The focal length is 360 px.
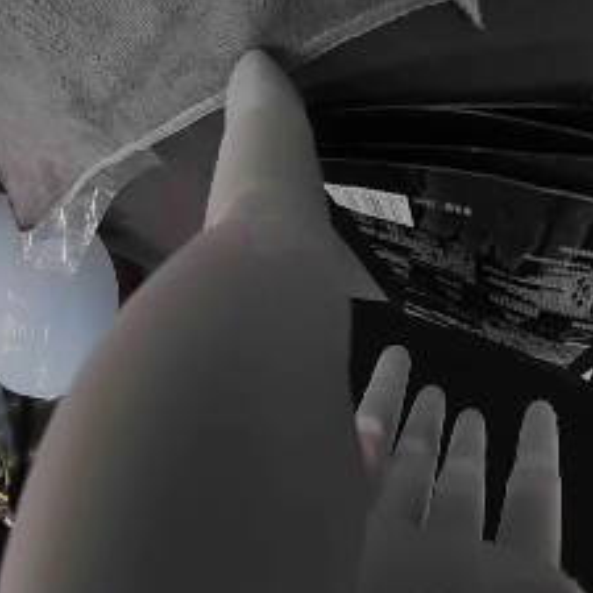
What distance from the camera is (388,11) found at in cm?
7.7

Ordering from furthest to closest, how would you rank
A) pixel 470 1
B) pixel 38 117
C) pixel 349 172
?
pixel 38 117
pixel 349 172
pixel 470 1

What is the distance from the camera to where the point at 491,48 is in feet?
0.245

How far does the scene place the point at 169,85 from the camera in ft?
0.412

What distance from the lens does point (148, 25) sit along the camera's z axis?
0.329 ft

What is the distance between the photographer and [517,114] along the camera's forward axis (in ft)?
0.252

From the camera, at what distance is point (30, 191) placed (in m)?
0.222

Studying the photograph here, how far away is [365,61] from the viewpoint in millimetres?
97

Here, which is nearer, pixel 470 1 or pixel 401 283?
pixel 470 1

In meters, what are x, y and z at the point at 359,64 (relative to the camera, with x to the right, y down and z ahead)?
(0.019, -0.056, 0.099)

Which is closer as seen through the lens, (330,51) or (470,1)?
(470,1)

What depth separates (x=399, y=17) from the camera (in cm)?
7.9

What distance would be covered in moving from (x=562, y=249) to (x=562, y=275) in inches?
0.57

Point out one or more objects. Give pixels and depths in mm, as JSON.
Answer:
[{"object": "packets", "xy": [504, 238], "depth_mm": 103}]

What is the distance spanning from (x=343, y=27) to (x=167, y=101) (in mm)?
82

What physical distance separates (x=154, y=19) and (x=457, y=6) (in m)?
0.090

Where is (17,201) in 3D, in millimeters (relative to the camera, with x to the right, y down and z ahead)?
(-220, -64, 227)

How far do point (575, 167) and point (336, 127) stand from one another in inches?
2.93
